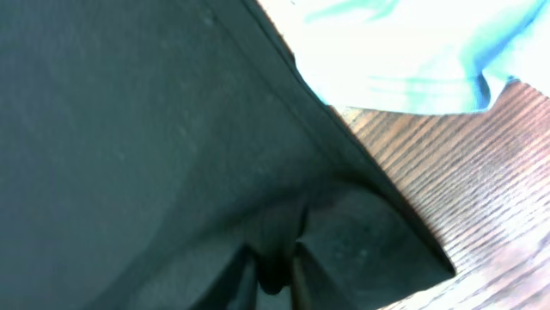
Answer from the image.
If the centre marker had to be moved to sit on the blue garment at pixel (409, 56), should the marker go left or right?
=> right
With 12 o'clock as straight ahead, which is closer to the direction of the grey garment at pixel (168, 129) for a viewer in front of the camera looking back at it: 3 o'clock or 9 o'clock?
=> 3 o'clock
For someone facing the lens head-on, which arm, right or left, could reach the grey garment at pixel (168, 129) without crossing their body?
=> right
